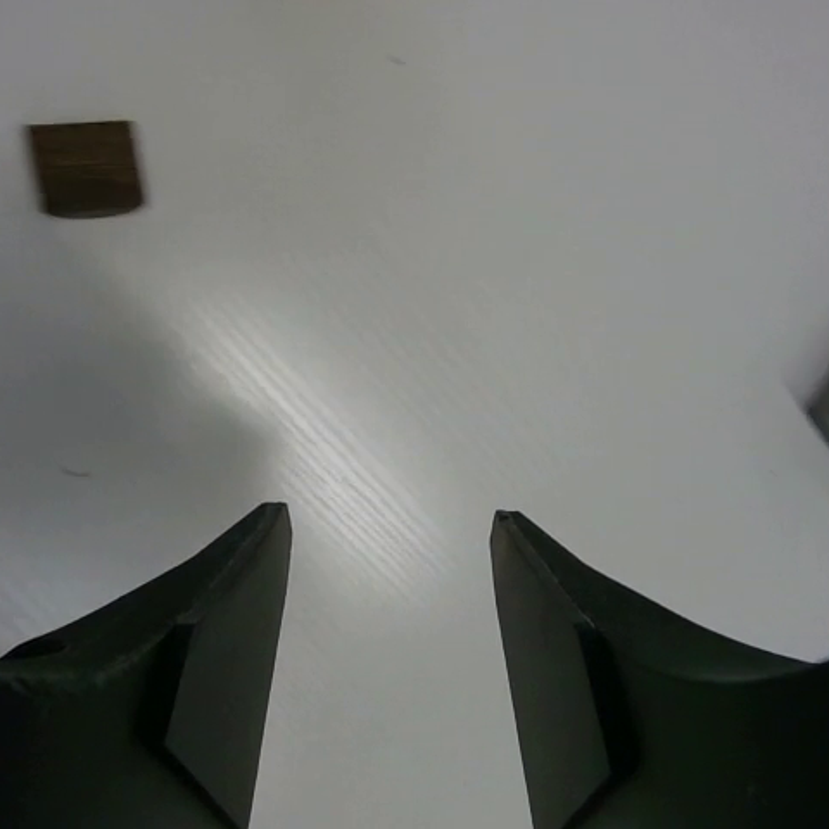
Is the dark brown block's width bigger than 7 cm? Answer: No
